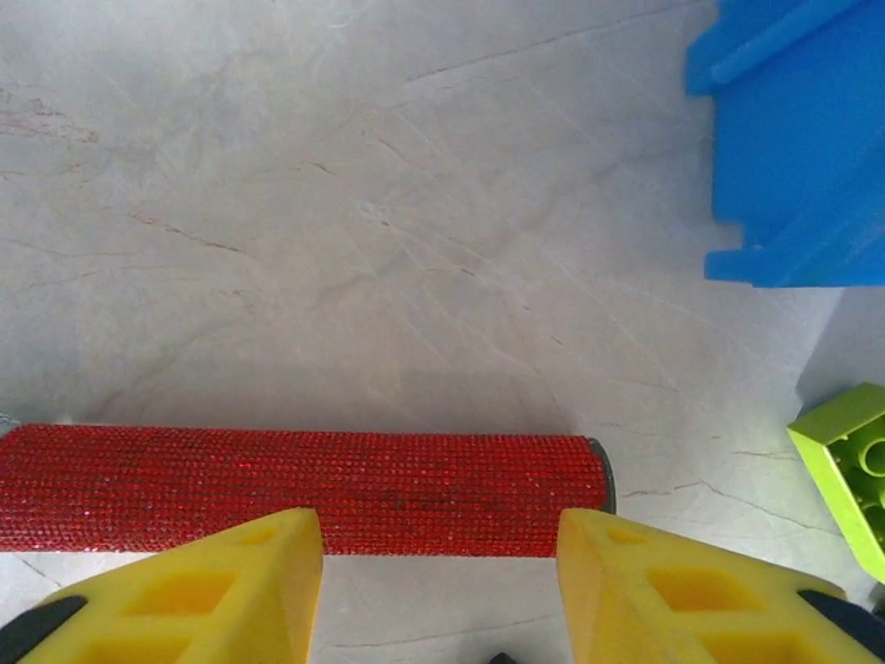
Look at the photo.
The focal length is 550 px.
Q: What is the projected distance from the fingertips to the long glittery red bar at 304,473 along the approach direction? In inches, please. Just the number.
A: 2.4
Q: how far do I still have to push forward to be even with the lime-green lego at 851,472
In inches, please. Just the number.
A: 2.8
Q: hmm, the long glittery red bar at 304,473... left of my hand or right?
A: left
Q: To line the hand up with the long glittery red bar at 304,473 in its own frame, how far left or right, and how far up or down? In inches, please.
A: left by 1.6, then down by 1.5
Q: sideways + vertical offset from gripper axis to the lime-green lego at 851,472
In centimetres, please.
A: right by 13.8, then down by 4.8
